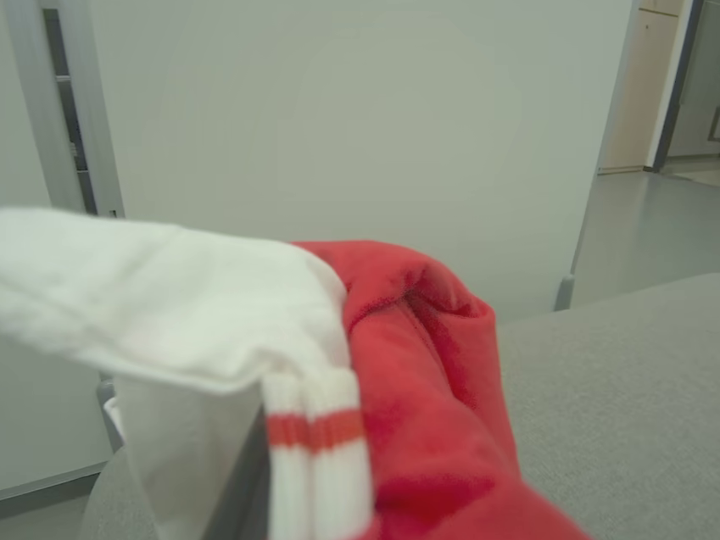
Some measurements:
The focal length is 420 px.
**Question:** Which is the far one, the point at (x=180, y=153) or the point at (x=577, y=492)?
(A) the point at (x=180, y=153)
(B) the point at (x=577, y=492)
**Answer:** A

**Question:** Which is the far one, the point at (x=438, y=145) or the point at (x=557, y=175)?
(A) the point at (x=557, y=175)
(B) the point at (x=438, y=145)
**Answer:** A

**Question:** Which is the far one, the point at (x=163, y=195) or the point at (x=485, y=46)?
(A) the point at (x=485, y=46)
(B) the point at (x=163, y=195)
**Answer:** A

